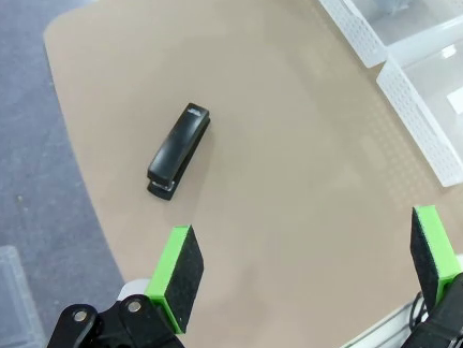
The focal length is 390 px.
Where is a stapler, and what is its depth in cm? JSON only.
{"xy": [180, 151], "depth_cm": 43.5}
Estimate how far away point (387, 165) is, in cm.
52.7
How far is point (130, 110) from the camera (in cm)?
50.1
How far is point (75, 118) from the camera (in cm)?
48.3
